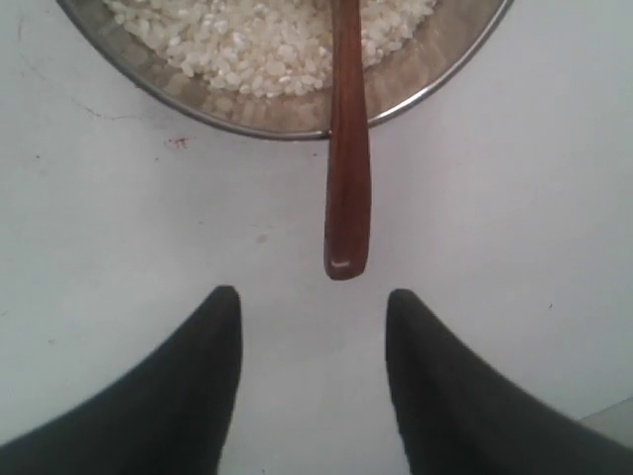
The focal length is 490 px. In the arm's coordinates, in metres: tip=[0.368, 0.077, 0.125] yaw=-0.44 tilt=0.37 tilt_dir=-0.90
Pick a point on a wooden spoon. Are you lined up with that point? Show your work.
Wooden spoon: pixel (348, 207)
Going straight down, the gripper lands at: (227, 160)
Gap right in the picture ≈ 0.026 m
Gap up in the picture ≈ 0.012 m (measured in the arm's xy plane; from this camera angle, the point appears below the landing spot)
Picture right, in the arm's axes = (cos(yaw), sin(yaw)) = (cos(-0.44), sin(-0.44)) = (0.905, -0.426)
Picture up, in the arm's axes = (-sin(yaw), cos(yaw)) = (0.426, 0.905)
Move = gap right · picture right + gap up · picture up = 0.026 · (0.905, -0.426) + 0.012 · (0.426, 0.905) = (0.029, 0.000) m
Goal = tip + move = (0.368, 0.077) + (0.029, 0.000) = (0.397, 0.077) m
Distance to move = √(0.029² + 0.000²) = 0.029 m
Lined up (within 0.02 m)? 0.029 ≥ 0.02, so no
